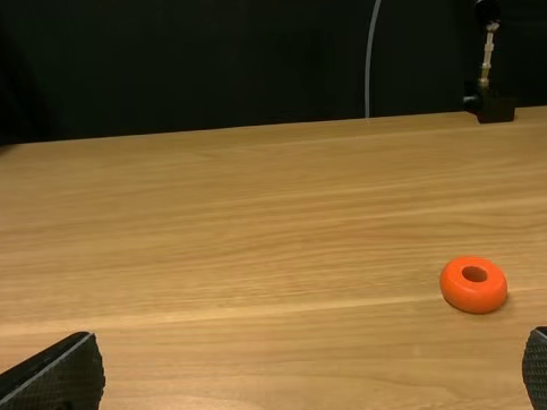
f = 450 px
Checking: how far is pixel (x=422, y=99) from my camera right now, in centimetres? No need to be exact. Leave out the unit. 68
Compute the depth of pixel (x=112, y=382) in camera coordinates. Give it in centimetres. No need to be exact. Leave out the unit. 27
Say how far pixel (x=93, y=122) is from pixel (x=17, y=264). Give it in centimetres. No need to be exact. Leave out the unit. 38
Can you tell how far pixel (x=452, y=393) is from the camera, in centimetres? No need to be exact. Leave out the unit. 24
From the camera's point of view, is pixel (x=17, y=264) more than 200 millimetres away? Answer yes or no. yes
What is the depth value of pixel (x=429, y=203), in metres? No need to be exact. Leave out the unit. 0.41
